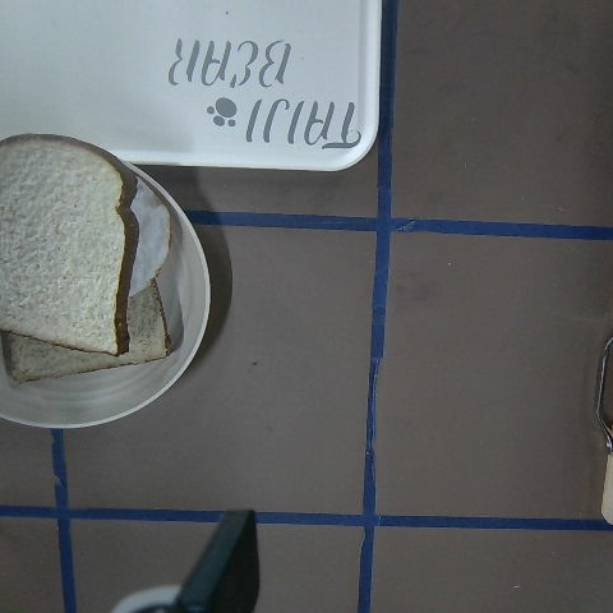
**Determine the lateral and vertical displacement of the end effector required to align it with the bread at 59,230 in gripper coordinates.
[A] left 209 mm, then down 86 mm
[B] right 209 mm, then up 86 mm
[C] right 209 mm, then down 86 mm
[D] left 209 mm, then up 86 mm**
D

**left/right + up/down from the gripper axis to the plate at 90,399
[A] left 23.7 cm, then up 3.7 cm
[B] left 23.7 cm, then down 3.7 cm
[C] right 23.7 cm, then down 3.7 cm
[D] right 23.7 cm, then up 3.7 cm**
B

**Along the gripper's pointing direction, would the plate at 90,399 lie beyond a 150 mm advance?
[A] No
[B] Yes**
B

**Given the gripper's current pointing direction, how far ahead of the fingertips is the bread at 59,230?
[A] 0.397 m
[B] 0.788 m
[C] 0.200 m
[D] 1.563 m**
C

